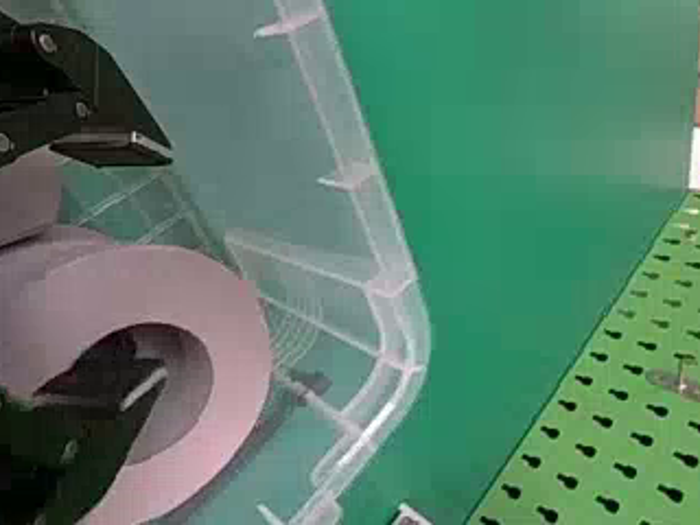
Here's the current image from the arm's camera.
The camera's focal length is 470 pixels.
(1) Depth check: is the point at column 51, row 302 in front of the point at column 423, row 322 from the camera's point of view? Yes or no?
Solution: yes
(2) Checking: how far is the point at column 683, row 372 from the point at column 530, row 305 in inches?
Solution: 10.5in
(3) Find the distance between the point at column 683, row 372 and the camera. Measure in inches.
Solution: 24.5in
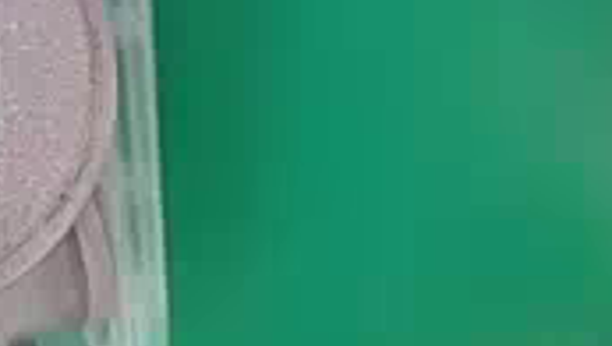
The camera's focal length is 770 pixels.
(4) Depth check: is the point at column 348, row 174 in front of the point at column 419, row 308 from the camera's point of view? Yes or no?
Solution: yes
(5) Checking: how far is the point at column 111, row 37 from the point at column 419, row 308 in inches?
Solution: 19.2in
(6) Find the distance between the point at column 100, row 213 and the camera. Measure in inches.
Solution: 8.7in
